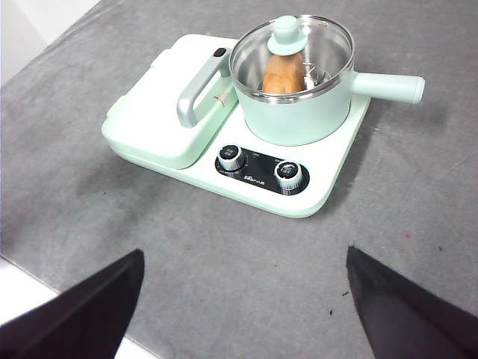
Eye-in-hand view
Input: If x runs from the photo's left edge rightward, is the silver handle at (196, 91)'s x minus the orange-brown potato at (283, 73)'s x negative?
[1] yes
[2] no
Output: [1] yes
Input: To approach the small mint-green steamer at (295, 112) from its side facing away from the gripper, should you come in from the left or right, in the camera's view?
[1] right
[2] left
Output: [1] right
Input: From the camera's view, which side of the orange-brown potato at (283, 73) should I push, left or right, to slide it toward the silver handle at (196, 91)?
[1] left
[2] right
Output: [2] right
